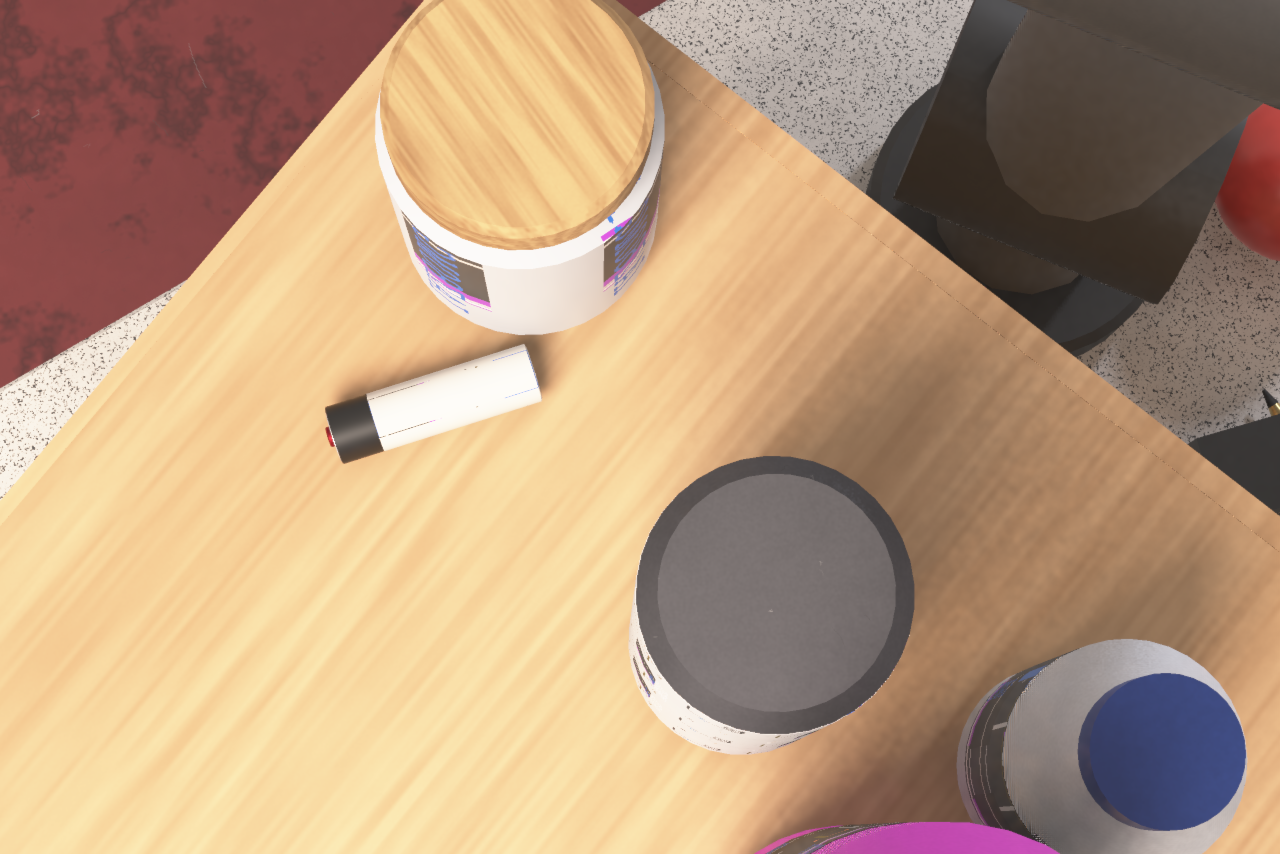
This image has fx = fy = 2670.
viewer distance to the battery at (432, 404) (m) ... 0.63
the jar at (522, 157) distance from lens (m) ... 0.55
the can at (768, 604)–the jar at (522, 157) distance (m) ... 0.11
depth to the spot at (590, 250) (m) ... 0.57
